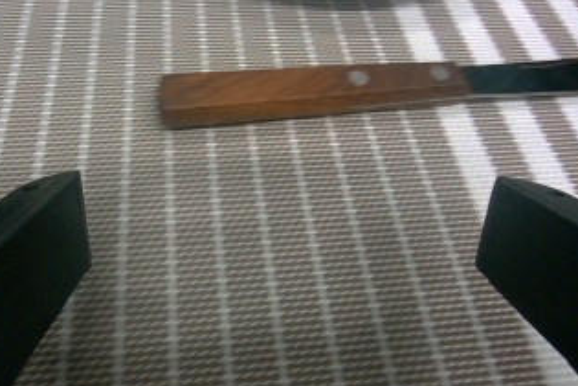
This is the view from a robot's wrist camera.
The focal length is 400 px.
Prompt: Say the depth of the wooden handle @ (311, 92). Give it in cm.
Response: The camera is 12.7 cm from the wooden handle @ (311, 92).

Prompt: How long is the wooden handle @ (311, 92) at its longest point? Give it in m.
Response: Around 0.103 m, longest side.

